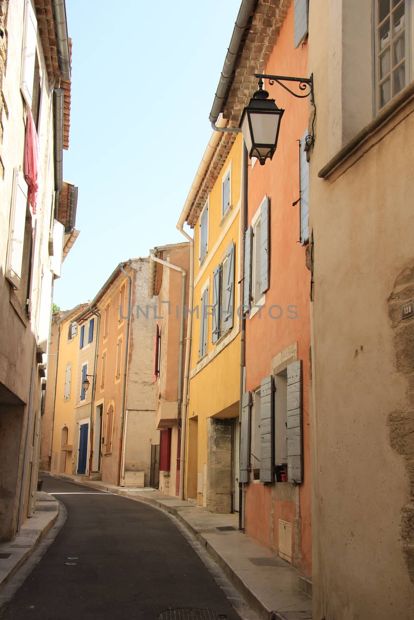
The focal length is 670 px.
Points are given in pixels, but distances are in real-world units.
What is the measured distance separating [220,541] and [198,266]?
919 cm

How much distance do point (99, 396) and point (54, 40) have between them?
74.2ft

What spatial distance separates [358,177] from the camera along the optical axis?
4555 millimetres

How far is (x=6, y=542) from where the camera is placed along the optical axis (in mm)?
9070

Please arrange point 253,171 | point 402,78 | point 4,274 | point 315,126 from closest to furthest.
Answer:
point 402,78 → point 315,126 → point 4,274 → point 253,171

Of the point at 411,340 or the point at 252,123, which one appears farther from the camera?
the point at 252,123

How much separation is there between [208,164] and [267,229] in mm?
5977

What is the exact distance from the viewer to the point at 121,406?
2598 cm

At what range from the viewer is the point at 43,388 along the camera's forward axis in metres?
16.7

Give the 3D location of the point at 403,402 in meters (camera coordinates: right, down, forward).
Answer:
(1.11, 0.52, 3.80)

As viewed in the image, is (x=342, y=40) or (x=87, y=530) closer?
(x=342, y=40)

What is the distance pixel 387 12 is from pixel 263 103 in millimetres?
1436

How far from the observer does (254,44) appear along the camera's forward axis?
9984 mm

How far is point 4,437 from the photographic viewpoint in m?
9.58

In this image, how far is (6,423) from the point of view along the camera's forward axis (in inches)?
380

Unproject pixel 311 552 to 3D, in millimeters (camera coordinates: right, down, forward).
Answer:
(961, 2227, 6160)

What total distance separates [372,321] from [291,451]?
3.65 metres

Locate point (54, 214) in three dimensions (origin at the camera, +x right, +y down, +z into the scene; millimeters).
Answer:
(-3482, -2187, 15289)

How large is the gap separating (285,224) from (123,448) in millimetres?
17829

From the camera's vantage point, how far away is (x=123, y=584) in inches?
268

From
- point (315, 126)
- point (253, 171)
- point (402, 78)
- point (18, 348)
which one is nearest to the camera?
point (402, 78)

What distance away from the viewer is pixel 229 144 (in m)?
13.9

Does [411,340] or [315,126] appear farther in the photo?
[315,126]
